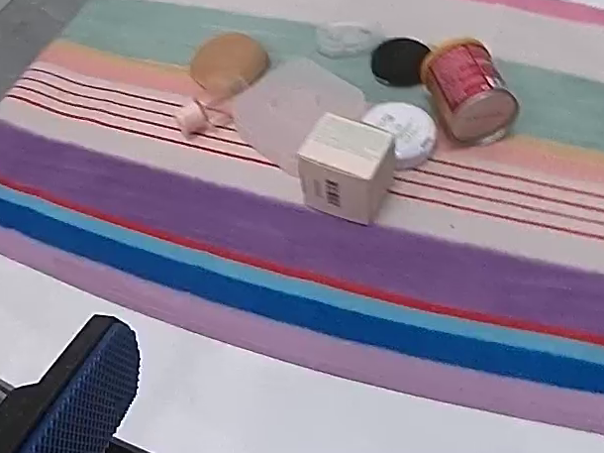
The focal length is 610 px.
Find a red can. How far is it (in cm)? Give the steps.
Pixel: (459, 72)
Edge pixels: (440, 44), (495, 140)
Apparent size = sqrt((495 - 440)**2 + (140 - 44)**2) = 111 px
Actual size ~ 8.4 cm
Depth = focal length * actual size / apparent size = 610 * 8.4 / 111 = 46.2 cm
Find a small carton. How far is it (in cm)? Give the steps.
Pixel: (344, 163)
Edge pixels: (330, 213), (358, 122)
Apparent size = sqrt((358 - 330)**2 + (213 - 122)**2) = 95 px
Actual size ~ 6.4 cm
Depth = focal length * actual size / apparent size = 610 * 6.4 / 95 = 41.1 cm
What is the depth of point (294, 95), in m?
0.480
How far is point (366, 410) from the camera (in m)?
0.330
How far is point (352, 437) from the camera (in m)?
0.320
